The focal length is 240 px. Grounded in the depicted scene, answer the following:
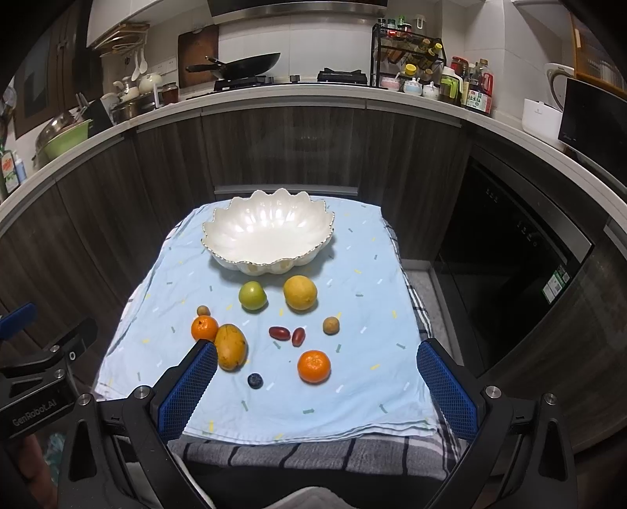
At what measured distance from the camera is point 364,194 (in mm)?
893

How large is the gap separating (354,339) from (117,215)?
3.331ft

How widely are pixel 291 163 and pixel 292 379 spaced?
2.446ft

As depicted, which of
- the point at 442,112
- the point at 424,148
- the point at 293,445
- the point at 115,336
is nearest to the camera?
the point at 293,445

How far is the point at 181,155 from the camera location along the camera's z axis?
0.787 meters

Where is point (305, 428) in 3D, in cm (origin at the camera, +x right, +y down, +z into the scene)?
(-1.5, 20.3, 26.4)

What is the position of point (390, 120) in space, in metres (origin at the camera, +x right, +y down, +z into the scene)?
(0.245, -0.505, 0.679)

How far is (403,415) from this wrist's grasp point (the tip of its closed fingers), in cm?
21.7

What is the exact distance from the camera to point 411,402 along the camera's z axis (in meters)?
0.277

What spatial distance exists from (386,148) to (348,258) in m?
0.507

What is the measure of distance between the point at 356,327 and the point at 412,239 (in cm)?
76.5

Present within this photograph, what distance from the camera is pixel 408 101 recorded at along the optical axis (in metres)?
0.602

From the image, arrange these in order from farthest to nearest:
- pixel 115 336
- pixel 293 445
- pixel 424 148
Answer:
pixel 424 148, pixel 115 336, pixel 293 445

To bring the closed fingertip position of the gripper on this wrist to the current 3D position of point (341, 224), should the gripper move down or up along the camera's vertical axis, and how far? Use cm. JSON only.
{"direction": "up", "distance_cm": 15.3}

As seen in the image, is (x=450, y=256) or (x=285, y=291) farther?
(x=450, y=256)

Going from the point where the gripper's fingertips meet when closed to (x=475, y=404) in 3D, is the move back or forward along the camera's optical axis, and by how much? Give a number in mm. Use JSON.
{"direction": "back", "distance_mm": 72}

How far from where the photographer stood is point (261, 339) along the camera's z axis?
364mm

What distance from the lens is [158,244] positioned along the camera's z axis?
105.6 centimetres

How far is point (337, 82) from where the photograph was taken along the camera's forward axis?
2.452 ft

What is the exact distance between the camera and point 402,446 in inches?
8.53

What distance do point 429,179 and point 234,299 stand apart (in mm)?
805

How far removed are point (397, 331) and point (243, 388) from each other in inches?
9.92

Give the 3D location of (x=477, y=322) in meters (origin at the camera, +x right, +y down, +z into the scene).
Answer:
(0.541, 0.174, 0.675)

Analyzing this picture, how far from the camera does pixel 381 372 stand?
0.318m

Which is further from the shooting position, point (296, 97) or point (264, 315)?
point (296, 97)

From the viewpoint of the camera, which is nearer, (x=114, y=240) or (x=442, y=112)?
(x=442, y=112)

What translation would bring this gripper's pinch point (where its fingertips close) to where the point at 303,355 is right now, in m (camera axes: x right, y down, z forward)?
(-0.020, 0.081, 0.190)
